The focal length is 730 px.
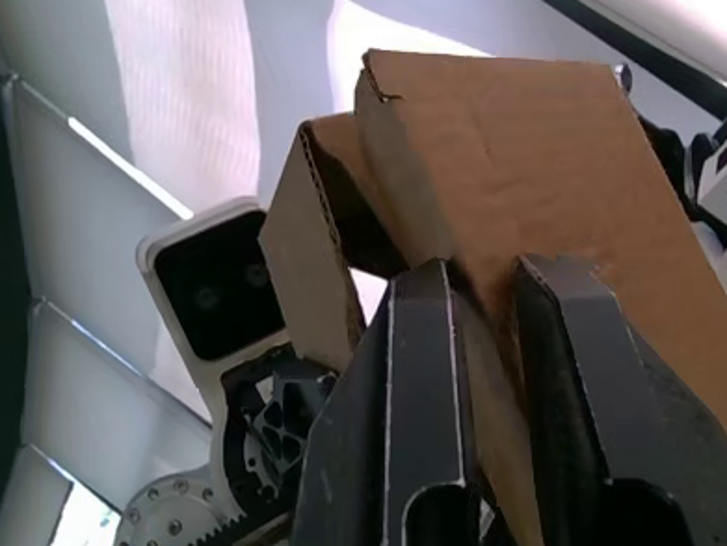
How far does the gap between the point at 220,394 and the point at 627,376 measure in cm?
19.0

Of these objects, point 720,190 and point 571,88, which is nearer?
point 571,88

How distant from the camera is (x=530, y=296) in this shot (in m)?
0.087

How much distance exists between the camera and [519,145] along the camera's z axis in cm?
11.8

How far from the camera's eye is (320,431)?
0.237 feet

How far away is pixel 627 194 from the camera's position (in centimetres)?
12.8

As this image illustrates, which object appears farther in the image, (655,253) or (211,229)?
(211,229)

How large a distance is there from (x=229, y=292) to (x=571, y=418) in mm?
184

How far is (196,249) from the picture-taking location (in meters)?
0.238

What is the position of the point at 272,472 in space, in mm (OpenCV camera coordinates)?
(-26, 57, 215)

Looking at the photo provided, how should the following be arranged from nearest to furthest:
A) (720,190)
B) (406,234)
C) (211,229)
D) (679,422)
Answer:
(679,422) < (406,234) < (211,229) < (720,190)

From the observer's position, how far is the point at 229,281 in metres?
0.239

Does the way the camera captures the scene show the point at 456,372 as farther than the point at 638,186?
No

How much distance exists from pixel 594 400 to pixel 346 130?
7.5 cm

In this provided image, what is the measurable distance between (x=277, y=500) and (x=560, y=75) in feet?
0.463

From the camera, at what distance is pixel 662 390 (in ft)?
0.223

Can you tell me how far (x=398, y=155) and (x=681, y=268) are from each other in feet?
0.195

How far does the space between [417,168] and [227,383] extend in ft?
0.478

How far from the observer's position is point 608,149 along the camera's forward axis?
0.130 m

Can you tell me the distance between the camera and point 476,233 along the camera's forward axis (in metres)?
0.106

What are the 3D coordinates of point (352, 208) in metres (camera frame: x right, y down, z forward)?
(-0.002, -0.011, 0.129)

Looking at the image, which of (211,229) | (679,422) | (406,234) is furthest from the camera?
(211,229)

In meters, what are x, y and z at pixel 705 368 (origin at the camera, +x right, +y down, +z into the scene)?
(0.061, 0.017, 0.125)
